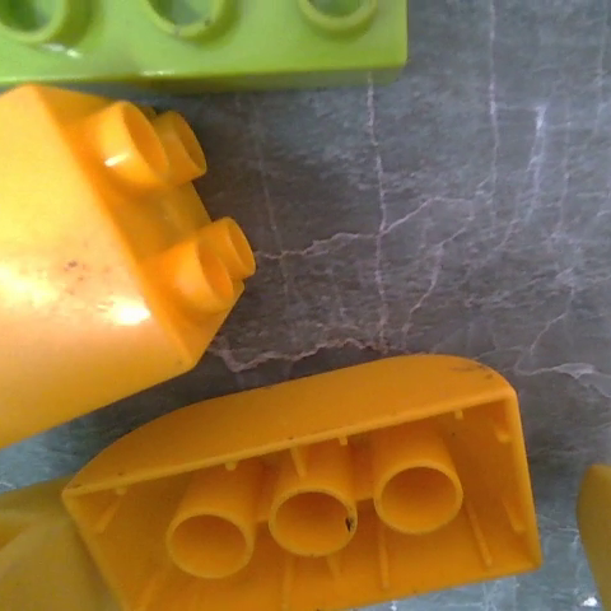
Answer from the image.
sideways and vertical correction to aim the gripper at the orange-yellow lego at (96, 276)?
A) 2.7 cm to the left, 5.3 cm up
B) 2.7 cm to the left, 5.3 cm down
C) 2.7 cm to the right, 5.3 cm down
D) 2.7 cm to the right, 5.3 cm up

A

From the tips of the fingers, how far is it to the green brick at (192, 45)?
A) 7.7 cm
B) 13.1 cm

A

